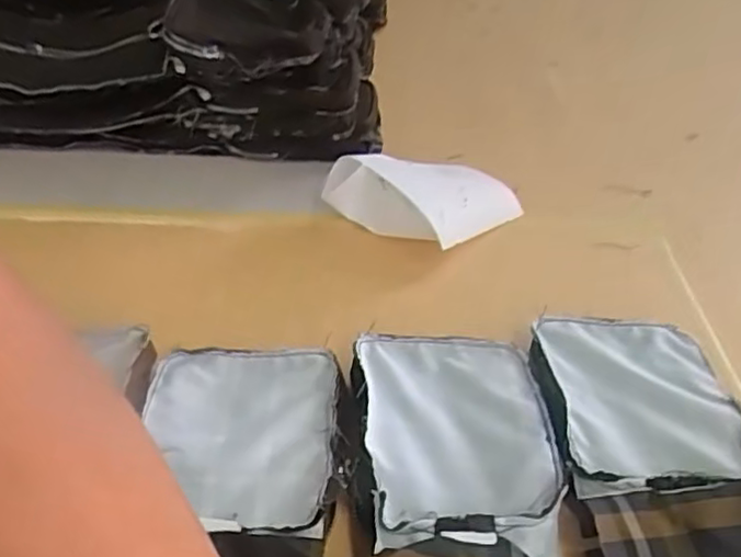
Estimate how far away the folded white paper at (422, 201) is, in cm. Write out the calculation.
Opposite edges: (328, 173), (520, 216)
Physical size: about 16.5 cm
Size in pixels = sqrt((520 - 328)^2 + (216 - 173)^2) = 197 px
Focal length: about 710 px
Distance from the camera = focal length * physical size / size in pixels = 710 * 16.5 / 197 = 59.5 cm
